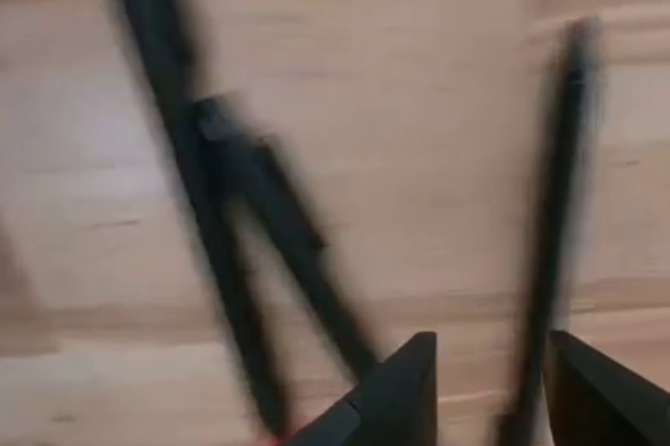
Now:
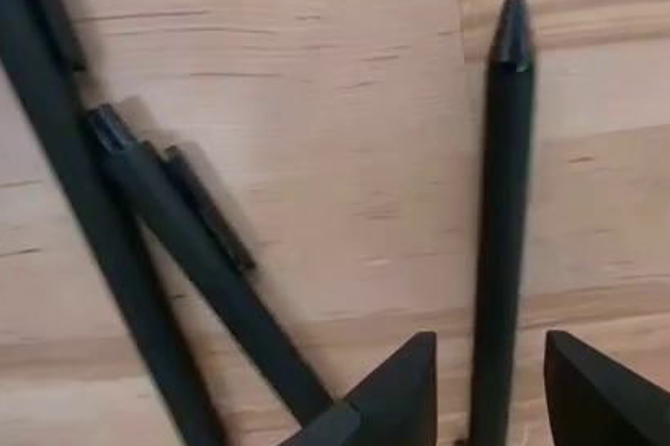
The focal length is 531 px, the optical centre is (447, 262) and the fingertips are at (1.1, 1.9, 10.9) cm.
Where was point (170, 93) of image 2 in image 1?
[270, 88]
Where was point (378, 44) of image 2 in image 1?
[453, 55]
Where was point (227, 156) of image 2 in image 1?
[316, 145]
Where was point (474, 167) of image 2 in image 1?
[532, 167]
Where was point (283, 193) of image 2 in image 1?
[361, 181]
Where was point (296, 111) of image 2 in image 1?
[379, 109]
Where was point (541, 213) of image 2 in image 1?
[592, 209]
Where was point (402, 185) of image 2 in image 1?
[469, 180]
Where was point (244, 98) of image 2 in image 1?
[335, 95]
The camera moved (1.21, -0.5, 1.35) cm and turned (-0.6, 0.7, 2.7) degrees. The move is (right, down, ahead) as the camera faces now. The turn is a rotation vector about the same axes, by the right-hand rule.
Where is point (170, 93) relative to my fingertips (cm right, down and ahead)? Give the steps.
Match in image 1: (270, 88)
Lens distortion: small
Corrected for the turn = (270, 88) rotated by (0.6, -0.7, -2.7) degrees = (254, 90)
Parallax in x = 254 - 170 = 84 px
Pixels from centre = 254 - 447 = -193 px
Depth = (focal length · move right - pixels from centre · move ahead) / parallax = (531 · 1.21 - (-193) · 1.35) / 84 = (642.51 - (-260.55)) / 84 = 903.06 / 84 = 10.8 cm
Right of the camera = (x - centre x) · depth / focal length = (170 - 447) · 10.8 / 531 = -5.6 cm
Down from the camera = (y - centre y) · depth / focal length = (93 - 262) · 10.8 / 531 = -3.4 cm
Offset = (right, down, depth) - fingertips = (-5.6, -3.4, 10.8) - (1.1, 1.9, 10.9) = (-6.7, -5.3, -0.1) cm
Would the fingertips close on that exact spot? no
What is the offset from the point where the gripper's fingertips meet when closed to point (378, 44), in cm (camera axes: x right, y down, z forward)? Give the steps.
Match in image 1: (453, 55)
Lens distortion: small
Corrected for the turn = (453, 55) rotated by (0.6, -0.7, -2.7) degrees = (437, 49)
Parallax in x = 437 - 378 = 59 px
Pixels from centre = 437 - 447 = -10 px
Depth = (focal length · move right - pixels from centre · move ahead) / parallax = (531 · 1.21 - (-10) · 1.35) / 59 = (642.51 - (-13.5)) / 59 = 656.01 / 59 = 11.1 cm
Right of the camera = (x - centre x) · depth / focal length = (378 - 447) · 11.1 / 531 = -1.4 cm
Down from the camera = (y - centre y) · depth / focal length = (44 - 262) · 11.1 / 531 = -4.6 cm
Offset = (right, down, depth) - fingertips = (-1.4, -4.6, 11.1) - (1.1, 1.9, 10.9) = (-2.5, -6.5, 0.2) cm
Would the fingertips close on that exact spot? no
